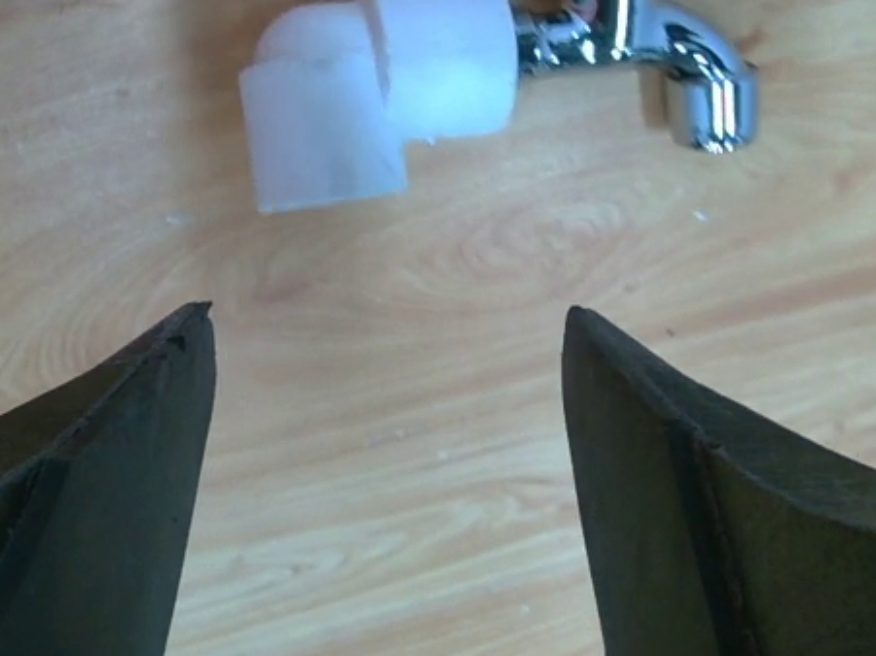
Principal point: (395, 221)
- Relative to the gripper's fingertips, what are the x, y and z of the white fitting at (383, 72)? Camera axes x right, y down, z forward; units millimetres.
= (-1, -48, 24)
